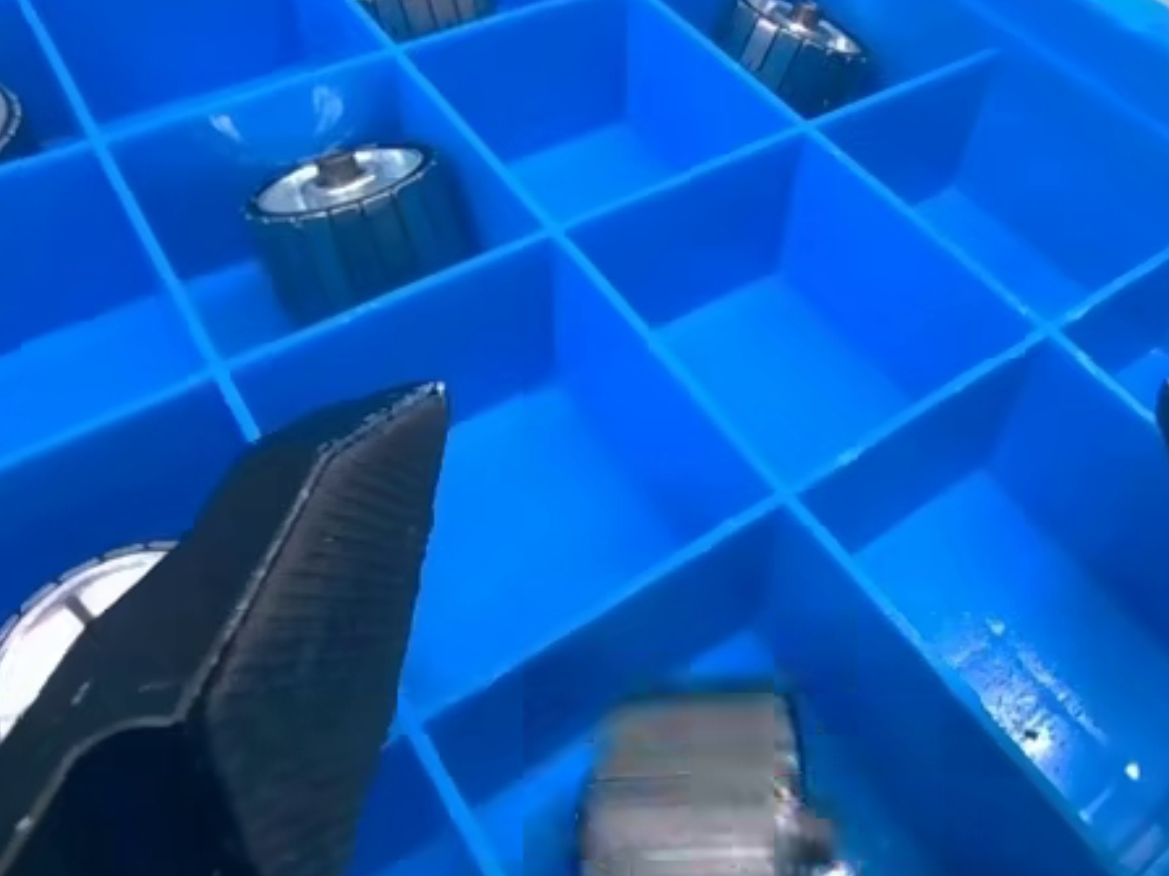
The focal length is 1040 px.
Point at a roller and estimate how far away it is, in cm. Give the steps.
Pixel: (694, 843)
Endpoints: (579, 813), (819, 813)
Size in the image = 819 − 579 = 240 px
Real size ≈ 2.8 cm
Distance = focal length × real size ÷ size in the image = 1040 × 2.8 ÷ 240 = 12.1 cm
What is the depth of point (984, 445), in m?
0.176
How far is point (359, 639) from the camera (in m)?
0.079
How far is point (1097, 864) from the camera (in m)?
0.113
